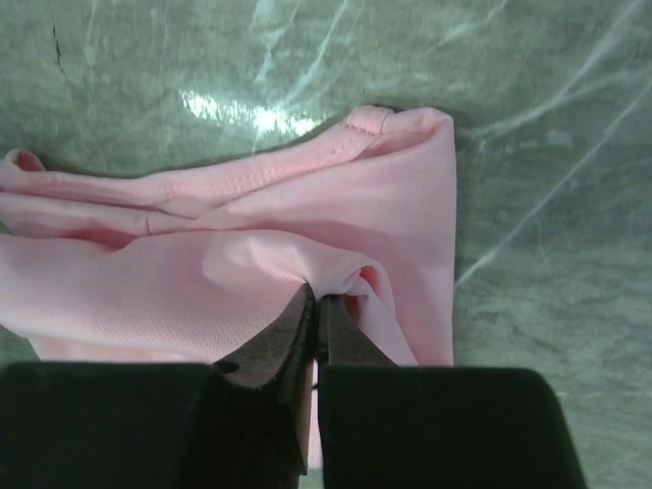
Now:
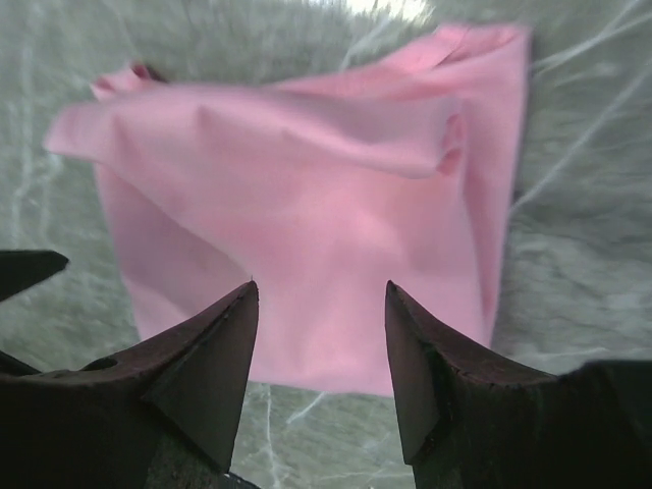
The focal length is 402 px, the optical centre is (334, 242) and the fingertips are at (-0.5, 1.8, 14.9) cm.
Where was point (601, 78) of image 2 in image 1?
[554, 147]
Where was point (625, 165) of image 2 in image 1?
[581, 233]
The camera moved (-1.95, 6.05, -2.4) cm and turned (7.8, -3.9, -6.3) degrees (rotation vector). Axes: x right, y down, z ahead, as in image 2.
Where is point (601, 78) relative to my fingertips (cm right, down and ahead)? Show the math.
Same point in image 1: (554, 147)
Lens distortion: small
Corrected for the turn = (554, 147) rotated by (-7.8, 3.9, 6.3) degrees = (593, 227)
Disparity in y = 227 - 78 = 149 px
Pixels from centre = 227 - 242 = -15 px
Depth = (focal length * move down - pixels from centre * move ahead) / disparity = (402 * 6.05 - (-15) * (-2.4)) / 149 = (2432.1 - 36) / 149 = 2396.1 / 149 = 16.1 cm
Right of the camera: about 10.9 cm
Down from the camera: about -6.6 cm
From the fingertips = (right, down, depth) - fingertips = (10.9, -6.6, 16.1) - (-0.5, 1.8, 14.9) = (11.4, -8.4, 1.2) cm
Between the fingers? no
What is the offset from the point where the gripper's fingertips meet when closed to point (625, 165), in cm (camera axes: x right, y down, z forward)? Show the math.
Same point in image 1: (581, 233)
Lens distortion: small
Corrected for the turn = (581, 233) rotated by (-7.8, 3.9, 6.3) degrees = (620, 319)
Disparity in y = 319 - 165 = 154 px
Pixels from centre = 319 - 242 = 77 px
Depth = (focal length * move down - pixels from centre * move ahead) / disparity = (402 * 6.05 - 77 * (-2.4)) / 154 = (2432.1 - (-184.8)) / 154 = 2616.9 / 154 = 17.0 cm
Right of the camera: about 12.5 cm
Down from the camera: about -3.3 cm
From the fingertips = (right, down, depth) - fingertips = (12.5, -3.3, 17.0) - (-0.5, 1.8, 14.9) = (13.0, -5.1, 2.1) cm
Between the fingers? no
